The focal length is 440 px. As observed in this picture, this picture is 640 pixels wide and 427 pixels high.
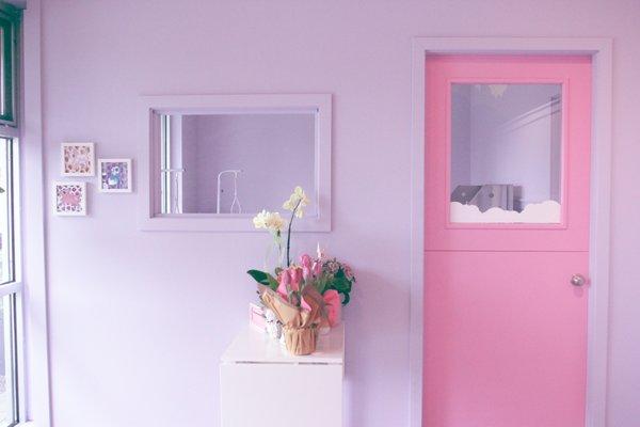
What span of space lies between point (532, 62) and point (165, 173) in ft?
6.51

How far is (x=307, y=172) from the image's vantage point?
2.36 m

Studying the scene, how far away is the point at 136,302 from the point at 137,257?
0.23m

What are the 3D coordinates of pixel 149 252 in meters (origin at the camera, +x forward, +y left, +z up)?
(2.29, 0.88, -0.20)

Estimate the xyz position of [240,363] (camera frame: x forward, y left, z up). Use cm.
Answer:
(173, 31, -58)

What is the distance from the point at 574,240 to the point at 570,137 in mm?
525

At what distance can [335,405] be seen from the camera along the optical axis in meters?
1.70

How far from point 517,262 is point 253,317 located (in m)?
1.35

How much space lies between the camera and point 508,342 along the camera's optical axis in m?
2.26

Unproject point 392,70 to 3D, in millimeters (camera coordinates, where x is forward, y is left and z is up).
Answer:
(2207, -358, 708)

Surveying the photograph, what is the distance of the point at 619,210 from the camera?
220 cm

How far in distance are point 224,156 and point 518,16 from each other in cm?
164

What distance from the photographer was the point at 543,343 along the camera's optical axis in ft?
7.42

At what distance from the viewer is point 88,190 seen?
2309 mm

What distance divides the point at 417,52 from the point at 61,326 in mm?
2305

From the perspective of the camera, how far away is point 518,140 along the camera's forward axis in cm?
228

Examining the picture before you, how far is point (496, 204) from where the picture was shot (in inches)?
89.5

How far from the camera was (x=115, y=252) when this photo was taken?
2305 mm
